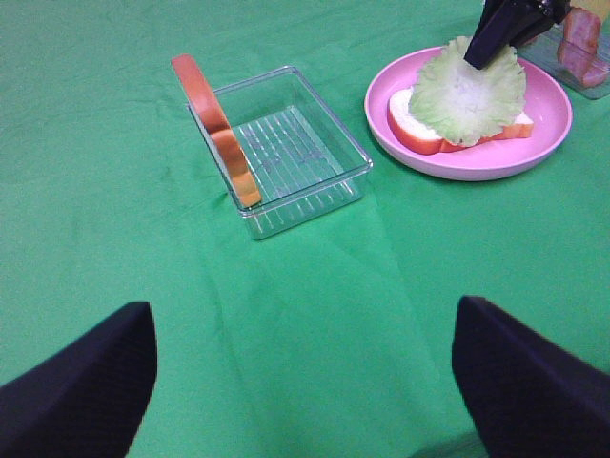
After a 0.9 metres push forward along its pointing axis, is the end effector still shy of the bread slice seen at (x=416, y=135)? no
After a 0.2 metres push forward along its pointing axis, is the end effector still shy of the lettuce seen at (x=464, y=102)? yes
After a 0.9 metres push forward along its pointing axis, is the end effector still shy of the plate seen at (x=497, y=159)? no
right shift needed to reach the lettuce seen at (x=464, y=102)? yes
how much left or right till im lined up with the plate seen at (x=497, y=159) My estimate is 204 millimetres right.
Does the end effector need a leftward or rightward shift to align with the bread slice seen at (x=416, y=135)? Easy: right.
